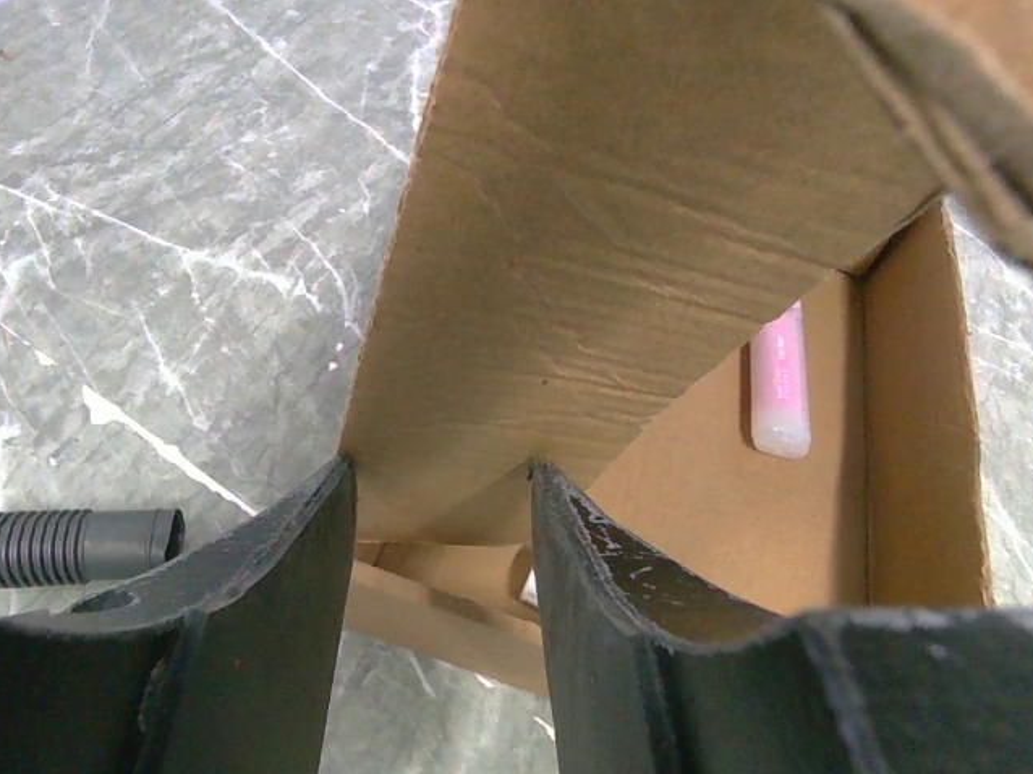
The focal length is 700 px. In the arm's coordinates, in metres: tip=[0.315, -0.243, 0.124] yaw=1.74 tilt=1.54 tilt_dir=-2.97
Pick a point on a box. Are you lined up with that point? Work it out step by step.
Box: pixel (672, 178)
Going straight down, the gripper lands at: (444, 471)
Offset right in the image ≈ 0.023 m
Offset up in the image ≈ -0.005 m (as if seen from straight overhead; perspective puts the point's pixel above the landing spot)
Image right, in the arm's axes = (cos(yaw), sin(yaw)) = (cos(1.74), sin(1.74)) = (-0.168, 0.986)
Image up, in the arm's axes = (-sin(yaw), cos(yaw)) = (-0.986, -0.168)
Move = offset right × image right + offset up × image up = 0.023 × (-0.168, 0.986) + (-0.005) × (-0.986, -0.168) = (0.001, 0.024) m
Goal = tip + move = (0.315, -0.243) + (0.001, 0.024) = (0.316, -0.219) m
Length of the move = √(0.001² + 0.024²) = 0.024 m
Lined up (within 0.02 m)? 0.024 ≥ 0.02, so no
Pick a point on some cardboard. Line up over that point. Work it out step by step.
Cardboard: pixel (844, 527)
Going straight down, the gripper lands at: (444, 471)
Offset right in the image ≈ 0.163 m
Offset up in the image ≈ 0.050 m (as if seen from straight overhead; perspective puts the point's pixel below the landing spot)
Image right, in the arm's axes = (cos(yaw), sin(yaw)) = (cos(1.74), sin(1.74)) = (-0.168, 0.986)
Image up, in the arm's axes = (-sin(yaw), cos(yaw)) = (-0.986, -0.168)
Move = offset right × image right + offset up × image up = 0.163 × (-0.168, 0.986) + 0.050 × (-0.986, -0.168) = (-0.077, 0.152) m
Goal = tip + move = (0.315, -0.243) + (-0.077, 0.152) = (0.238, -0.091) m
Length of the move = √((-0.077)² + 0.152²) = 0.170 m
Lined up to begin with (within 0.02 m)? 0.170 ≥ 0.02, so no
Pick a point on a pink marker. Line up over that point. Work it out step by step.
Pink marker: pixel (781, 434)
Going straight down, the gripper lands at: (444, 471)
Offset right in the image ≈ 0.140 m
Offset up in the image ≈ 0.086 m
Image right, in the arm's axes = (cos(yaw), sin(yaw)) = (cos(1.74), sin(1.74)) = (-0.168, 0.986)
Image up, in the arm's axes = (-sin(yaw), cos(yaw)) = (-0.986, -0.168)
Move = offset right × image right + offset up × image up = 0.140 × (-0.168, 0.986) + 0.086 × (-0.986, -0.168) = (-0.108, 0.124) m
Goal = tip + move = (0.315, -0.243) + (-0.108, 0.124) = (0.207, -0.119) m
Length of the move = √((-0.108)² + 0.124²) = 0.164 m
Lined up to begin with (within 0.02 m)? 0.164 ≥ 0.02, so no
